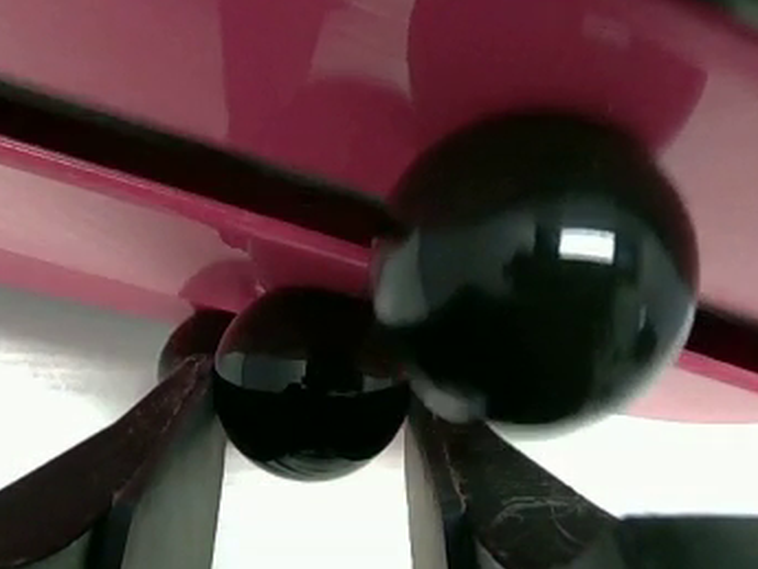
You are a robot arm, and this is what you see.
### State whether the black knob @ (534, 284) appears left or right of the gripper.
Right.

